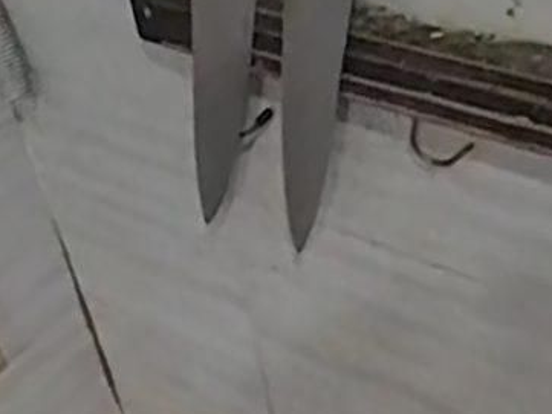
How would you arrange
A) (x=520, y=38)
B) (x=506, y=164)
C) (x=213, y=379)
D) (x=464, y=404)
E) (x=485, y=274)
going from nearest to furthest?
(x=520, y=38) → (x=506, y=164) → (x=485, y=274) → (x=464, y=404) → (x=213, y=379)

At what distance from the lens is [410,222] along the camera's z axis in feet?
1.732

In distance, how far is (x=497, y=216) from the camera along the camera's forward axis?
48.8cm

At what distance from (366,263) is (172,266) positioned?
0.181m

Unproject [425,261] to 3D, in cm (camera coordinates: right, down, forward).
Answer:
(8.1, 3.0, 54.0)

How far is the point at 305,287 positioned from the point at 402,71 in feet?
0.724

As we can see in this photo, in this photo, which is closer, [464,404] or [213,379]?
[464,404]

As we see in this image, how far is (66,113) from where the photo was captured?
2.240ft

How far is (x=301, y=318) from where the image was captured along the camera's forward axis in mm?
646

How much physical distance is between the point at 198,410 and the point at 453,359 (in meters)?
0.300

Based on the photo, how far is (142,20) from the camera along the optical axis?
0.540 m

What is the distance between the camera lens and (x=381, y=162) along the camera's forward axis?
0.514 metres

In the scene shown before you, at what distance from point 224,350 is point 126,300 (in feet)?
0.307

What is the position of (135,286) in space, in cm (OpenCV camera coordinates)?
(-10.3, 5.8, 75.1)

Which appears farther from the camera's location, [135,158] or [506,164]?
[135,158]

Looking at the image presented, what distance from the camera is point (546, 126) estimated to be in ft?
1.347

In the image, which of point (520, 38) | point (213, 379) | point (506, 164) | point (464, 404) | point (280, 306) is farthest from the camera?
point (213, 379)

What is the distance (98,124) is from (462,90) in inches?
12.04

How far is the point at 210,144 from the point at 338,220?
3.29 inches

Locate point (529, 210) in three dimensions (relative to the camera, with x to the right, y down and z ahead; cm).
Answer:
(12.0, 0.2, 47.1)

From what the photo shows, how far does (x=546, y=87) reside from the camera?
39.8cm

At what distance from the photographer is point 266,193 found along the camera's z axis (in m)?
0.587
